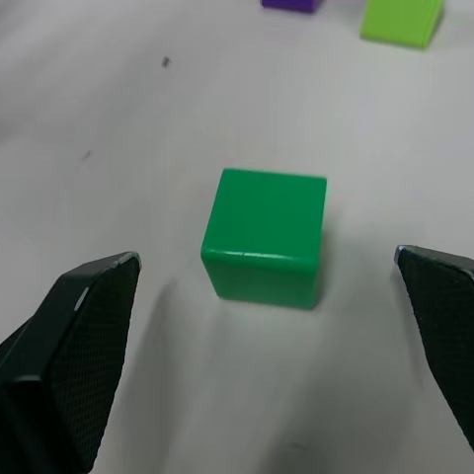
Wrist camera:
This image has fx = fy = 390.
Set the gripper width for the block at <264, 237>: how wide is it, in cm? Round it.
3
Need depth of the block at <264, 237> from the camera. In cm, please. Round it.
10
